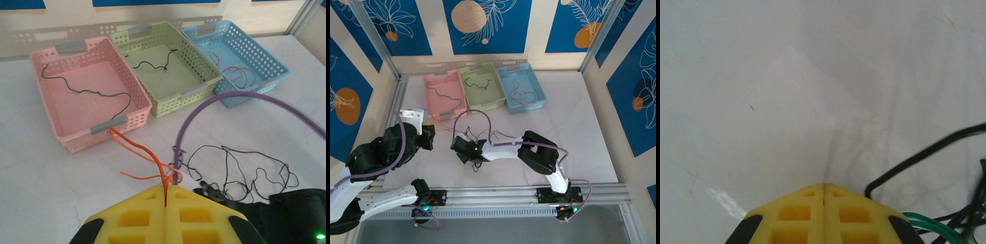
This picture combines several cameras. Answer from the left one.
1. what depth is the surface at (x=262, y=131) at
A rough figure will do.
Around 0.55 m.
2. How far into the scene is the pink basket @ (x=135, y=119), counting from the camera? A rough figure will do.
Around 0.47 m.
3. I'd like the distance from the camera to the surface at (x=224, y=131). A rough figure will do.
Around 0.53 m.
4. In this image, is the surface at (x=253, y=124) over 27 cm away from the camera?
Yep.
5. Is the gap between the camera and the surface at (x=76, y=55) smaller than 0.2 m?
Nope.
